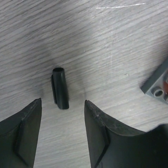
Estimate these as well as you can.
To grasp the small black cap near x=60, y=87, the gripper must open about 0.6 inches.
